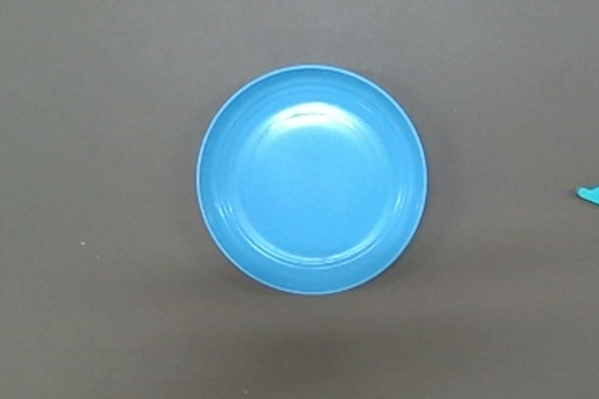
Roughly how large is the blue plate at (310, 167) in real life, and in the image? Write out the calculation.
True span: about 19.6 cm
Opposite edges: (197, 179), (426, 179)
Span in the image = 426 - 197 = 229 px
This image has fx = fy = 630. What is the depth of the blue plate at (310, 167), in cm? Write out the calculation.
Distance = focal length * true span / span in the image = 630 * 19.6 / 229 = 53.9 cm
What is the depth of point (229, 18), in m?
0.549
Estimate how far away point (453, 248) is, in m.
0.569
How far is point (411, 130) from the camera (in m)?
0.528
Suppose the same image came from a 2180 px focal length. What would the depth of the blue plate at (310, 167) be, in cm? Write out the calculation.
Distance = focal length * true span / span in the image = 2180 * 19.6 / 229 = 186.6 cm
